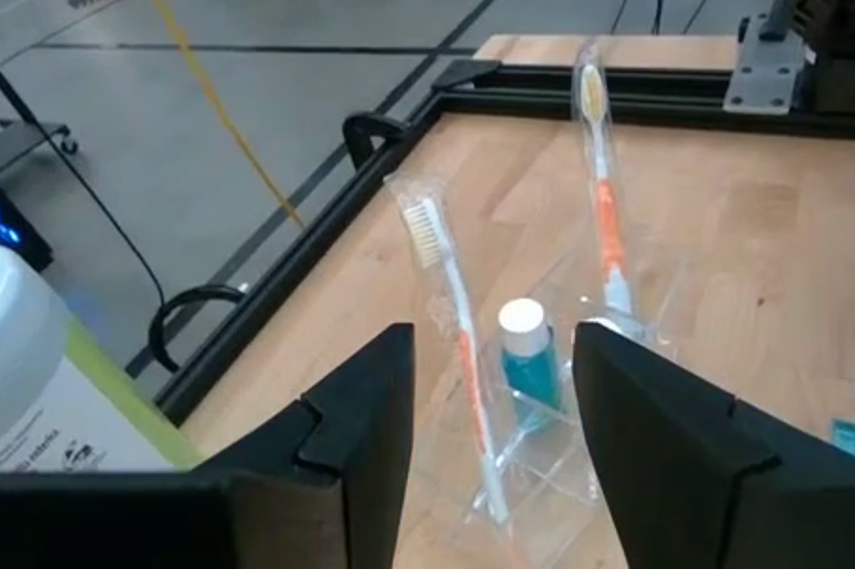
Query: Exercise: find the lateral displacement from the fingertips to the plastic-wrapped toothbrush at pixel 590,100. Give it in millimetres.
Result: About 76 millimetres right, I think.
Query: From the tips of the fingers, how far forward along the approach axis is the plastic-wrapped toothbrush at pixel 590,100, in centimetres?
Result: Around 25.0 centimetres to go.
